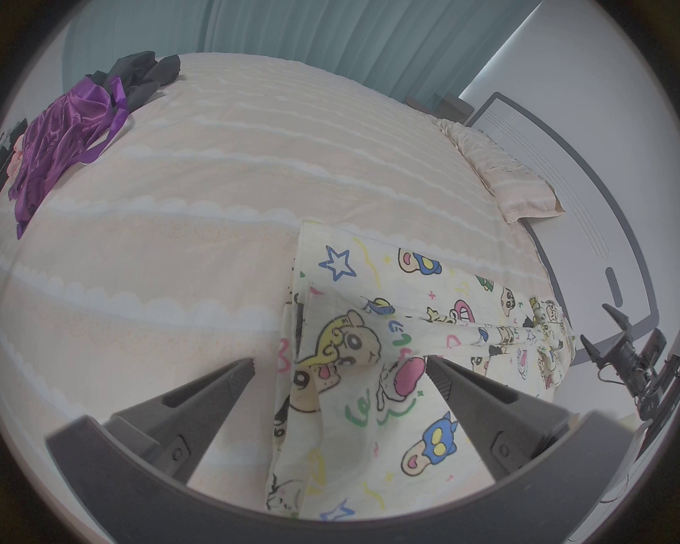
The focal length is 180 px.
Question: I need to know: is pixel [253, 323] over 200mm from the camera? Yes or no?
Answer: no

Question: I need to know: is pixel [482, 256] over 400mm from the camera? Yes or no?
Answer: no

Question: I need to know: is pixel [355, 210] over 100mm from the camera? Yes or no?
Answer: yes

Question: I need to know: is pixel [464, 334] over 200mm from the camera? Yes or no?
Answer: no

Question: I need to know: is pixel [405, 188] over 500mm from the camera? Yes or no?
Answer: no

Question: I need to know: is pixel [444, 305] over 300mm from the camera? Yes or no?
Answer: no

